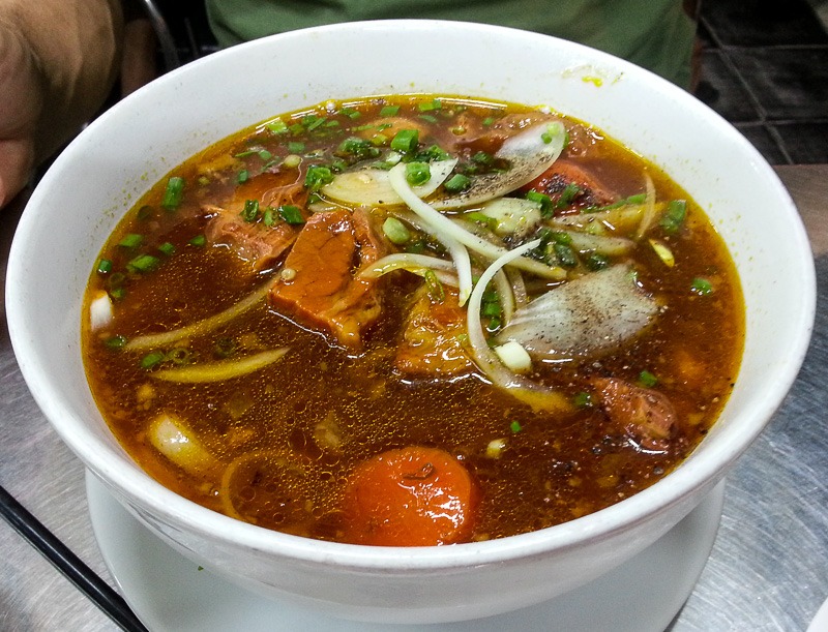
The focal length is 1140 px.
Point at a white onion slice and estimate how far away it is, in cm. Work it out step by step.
Location: (491, 357)
Edges: (484, 270), (532, 407)
Span in the image = √((532 - 484)² + (407 - 270)²) = 145 px
Real span ≈ 3.6 cm
Depth = focal length · real span / span in the image = 1140 · 3.6 / 145 = 28.3 cm
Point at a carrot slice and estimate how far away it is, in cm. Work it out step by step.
Location: (410, 500)
Edges: (344, 506), (476, 493)
Span in the image = √((476 - 344)² + (506 - 493)²) = 133 px
Real span ≈ 3.0 cm
Depth = focal length · real span / span in the image = 1140 · 3.0 / 133 = 25.7 cm
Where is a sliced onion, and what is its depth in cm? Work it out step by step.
Location: (461, 233)
Edges: (390, 179), (562, 278)
Span in the image = √((562 - 390)² + (278 - 179)²) = 198 px
Real span ≈ 5.3 cm
Depth = focal length · real span / span in the image = 1140 · 5.3 / 198 = 30.5 cm
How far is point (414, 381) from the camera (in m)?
0.28
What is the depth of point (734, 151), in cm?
29.5
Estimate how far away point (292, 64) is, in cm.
35.2
